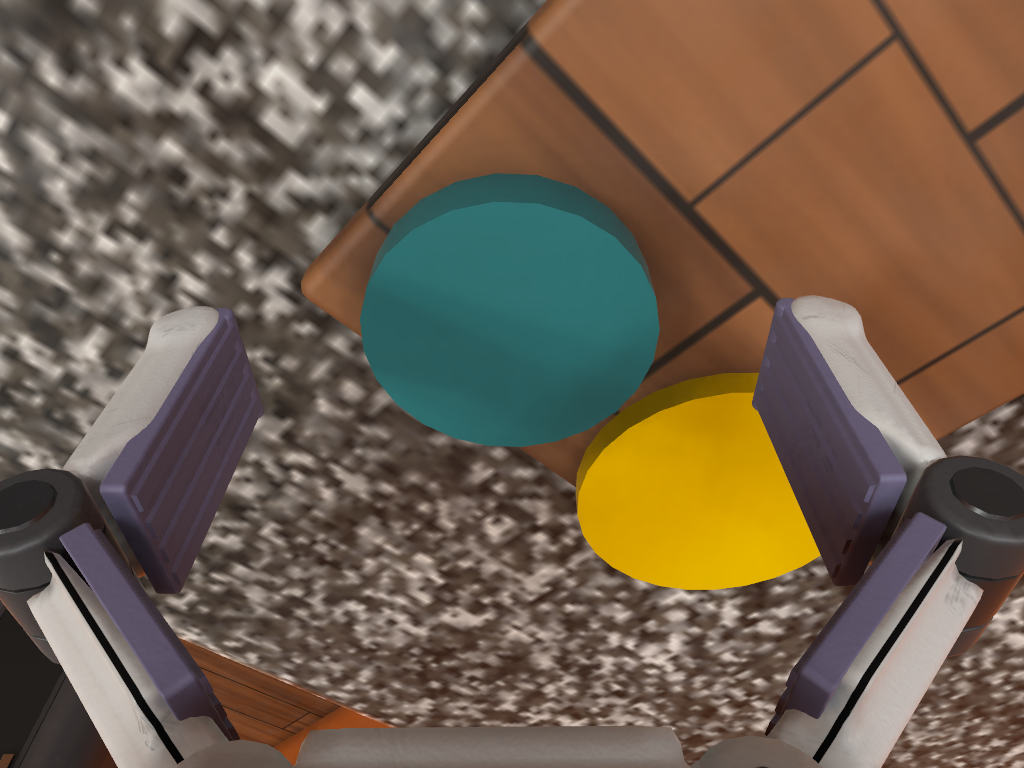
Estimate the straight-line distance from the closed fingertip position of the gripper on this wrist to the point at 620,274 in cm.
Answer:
3.5

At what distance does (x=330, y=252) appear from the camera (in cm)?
17.0

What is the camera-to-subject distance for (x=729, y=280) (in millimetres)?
171

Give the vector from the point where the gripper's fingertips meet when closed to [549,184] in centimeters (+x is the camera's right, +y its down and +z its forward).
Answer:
(0.9, -3.7, 1.7)

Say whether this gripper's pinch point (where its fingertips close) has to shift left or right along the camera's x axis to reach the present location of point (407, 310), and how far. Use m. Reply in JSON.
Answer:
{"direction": "left", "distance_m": 0.022}

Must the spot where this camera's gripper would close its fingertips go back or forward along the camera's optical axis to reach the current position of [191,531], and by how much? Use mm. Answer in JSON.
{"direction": "back", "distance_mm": 23}

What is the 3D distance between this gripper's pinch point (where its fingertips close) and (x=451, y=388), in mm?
41

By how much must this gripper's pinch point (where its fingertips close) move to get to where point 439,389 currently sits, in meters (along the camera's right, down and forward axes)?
(-0.016, 0.007, 0.039)

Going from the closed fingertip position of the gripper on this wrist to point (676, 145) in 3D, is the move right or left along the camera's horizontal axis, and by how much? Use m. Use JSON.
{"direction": "right", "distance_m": 0.036}

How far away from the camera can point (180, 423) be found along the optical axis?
0.109 meters

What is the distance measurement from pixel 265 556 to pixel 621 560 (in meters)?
0.127

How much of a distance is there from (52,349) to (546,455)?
0.462ft

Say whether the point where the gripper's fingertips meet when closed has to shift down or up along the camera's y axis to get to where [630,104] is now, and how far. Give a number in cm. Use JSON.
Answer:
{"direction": "up", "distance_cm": 5.1}

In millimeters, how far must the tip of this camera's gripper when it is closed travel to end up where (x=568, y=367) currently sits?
37

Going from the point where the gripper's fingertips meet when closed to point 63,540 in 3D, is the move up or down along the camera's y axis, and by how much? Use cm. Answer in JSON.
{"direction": "down", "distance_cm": 2.5}

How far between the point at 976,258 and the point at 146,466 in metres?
0.176

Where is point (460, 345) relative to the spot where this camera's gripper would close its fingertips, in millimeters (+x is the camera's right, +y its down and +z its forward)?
(-11, -3, 30)

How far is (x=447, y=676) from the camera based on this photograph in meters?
0.310

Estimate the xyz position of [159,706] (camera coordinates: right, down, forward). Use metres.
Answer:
(-0.036, 0.033, 0.074)

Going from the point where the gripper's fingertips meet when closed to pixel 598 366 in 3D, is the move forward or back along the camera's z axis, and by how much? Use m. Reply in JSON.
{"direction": "forward", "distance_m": 0.034}
